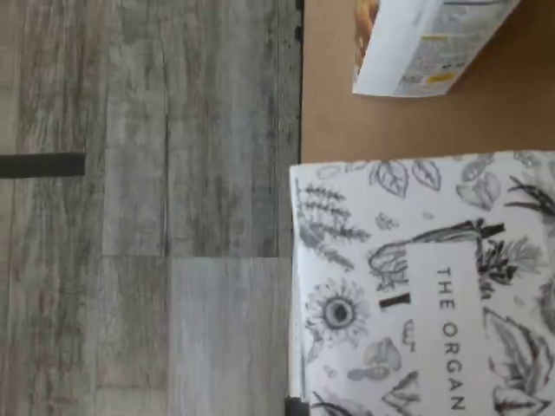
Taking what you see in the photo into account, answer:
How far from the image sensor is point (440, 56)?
261mm

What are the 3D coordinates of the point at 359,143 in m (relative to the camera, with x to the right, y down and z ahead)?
(0.047, -0.046, 0.328)

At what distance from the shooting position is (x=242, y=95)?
1.345 feet

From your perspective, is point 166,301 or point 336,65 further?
point 166,301

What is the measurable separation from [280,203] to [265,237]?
2.8 cm

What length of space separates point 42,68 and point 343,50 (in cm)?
24.6

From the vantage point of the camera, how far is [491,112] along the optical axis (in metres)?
0.326

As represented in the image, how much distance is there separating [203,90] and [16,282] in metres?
0.206

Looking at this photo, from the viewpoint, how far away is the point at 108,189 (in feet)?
1.329

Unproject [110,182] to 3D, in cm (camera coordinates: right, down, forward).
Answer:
(-13.5, -2.7, 40.6)

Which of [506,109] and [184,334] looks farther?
[184,334]

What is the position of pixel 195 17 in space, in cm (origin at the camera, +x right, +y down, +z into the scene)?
(-7.1, -15.8, 41.7)

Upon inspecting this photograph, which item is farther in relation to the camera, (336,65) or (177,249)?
(177,249)

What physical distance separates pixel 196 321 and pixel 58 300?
0.106 meters

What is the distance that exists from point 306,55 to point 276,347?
0.209 meters

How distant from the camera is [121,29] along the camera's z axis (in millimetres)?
418

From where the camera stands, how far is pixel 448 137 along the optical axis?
326mm

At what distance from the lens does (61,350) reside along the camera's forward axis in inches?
15.53

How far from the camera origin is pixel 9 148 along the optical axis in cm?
41.2

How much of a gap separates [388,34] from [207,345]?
25.7cm

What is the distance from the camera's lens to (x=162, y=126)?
0.409m
